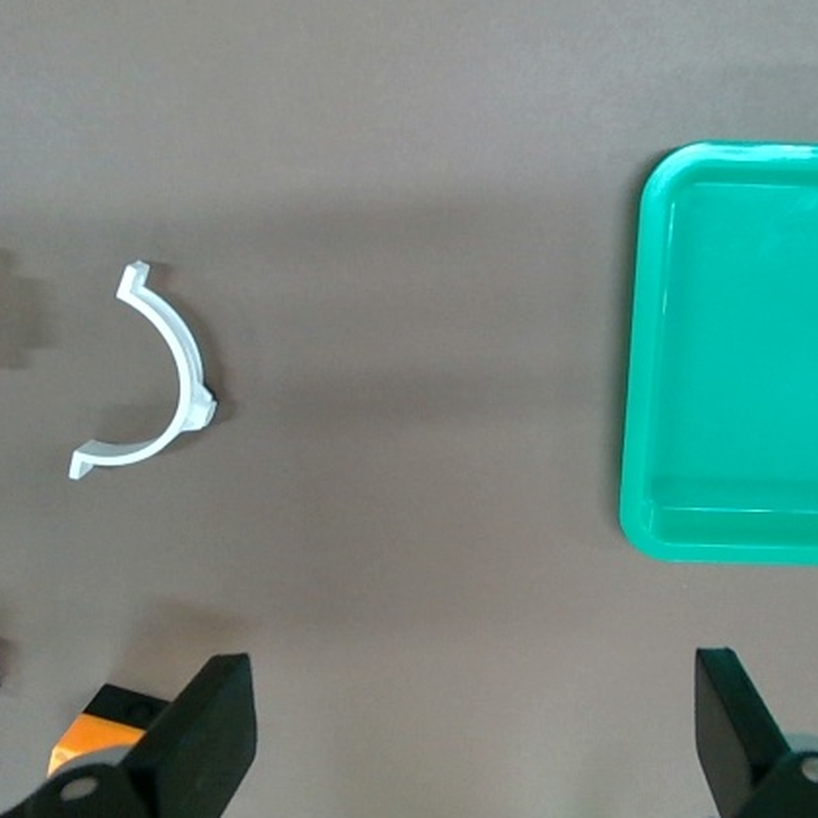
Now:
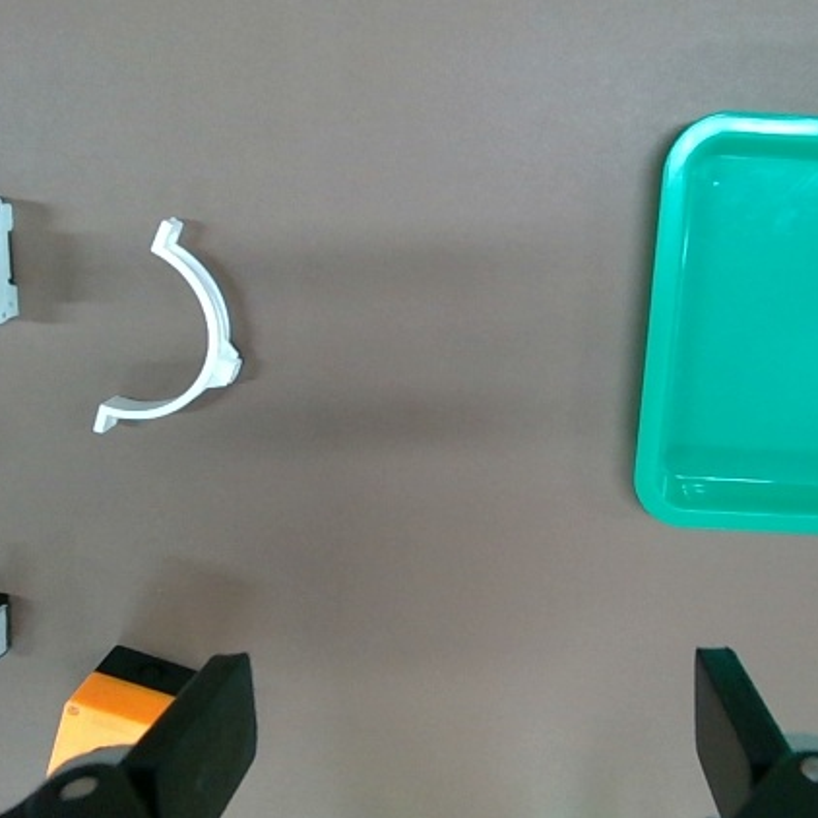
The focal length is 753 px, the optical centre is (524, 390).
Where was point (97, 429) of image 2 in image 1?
[73, 475]
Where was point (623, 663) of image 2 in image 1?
[615, 692]
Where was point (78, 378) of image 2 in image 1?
[51, 425]
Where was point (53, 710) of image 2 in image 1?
[43, 751]
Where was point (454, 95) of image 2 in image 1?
[422, 128]
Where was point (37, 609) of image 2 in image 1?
[23, 651]
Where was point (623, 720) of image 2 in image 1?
[616, 747]
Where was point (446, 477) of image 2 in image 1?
[430, 514]
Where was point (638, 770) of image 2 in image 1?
[634, 795]
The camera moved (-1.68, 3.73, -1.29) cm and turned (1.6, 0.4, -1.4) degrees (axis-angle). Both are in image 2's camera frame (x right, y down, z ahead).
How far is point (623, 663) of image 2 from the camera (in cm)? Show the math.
Same point in image 1: (615, 692)
Lens distortion: small
Without the rotation = (615, 692) rotated by (-1.6, -0.4, 1.4) degrees = (603, 719)
Shift in y = 719 - 663 = 56 px
Pixels from centre = 719 - 390 = 329 px
Depth = (focal length · move down - pixels from centre · move ahead) / shift = (753 · 3.73 - 329 · (-1.29)) / 56 = (2808.69 - (-424.41)) / 56 = 3233.1 / 56 = 57.7 cm
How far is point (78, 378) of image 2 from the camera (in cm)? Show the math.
Same point in image 1: (51, 425)
Lens distortion: small
Without the rotation = (51, 425) rotated by (-1.6, -0.4, 1.4) degrees = (42, 435)
Shift in y = 435 - 378 = 57 px
Pixels from centre = 435 - 390 = 45 px
Depth = (focal length · move down - pixels from centre · move ahead) / shift = (753 · 3.73 - 45 · (-1.29)) / 57 = (2808.69 - (-58.05)) / 57 = 2866.74 / 57 = 50.3 cm
